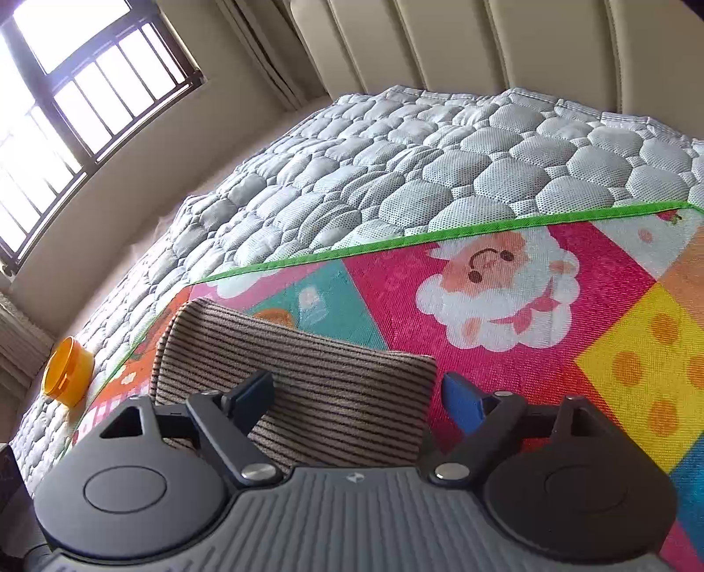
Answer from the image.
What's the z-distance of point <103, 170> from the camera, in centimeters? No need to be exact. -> 106 cm
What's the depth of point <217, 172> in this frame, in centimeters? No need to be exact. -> 121 cm
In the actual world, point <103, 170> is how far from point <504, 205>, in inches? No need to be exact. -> 61 in
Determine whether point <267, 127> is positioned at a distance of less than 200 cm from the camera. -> Yes
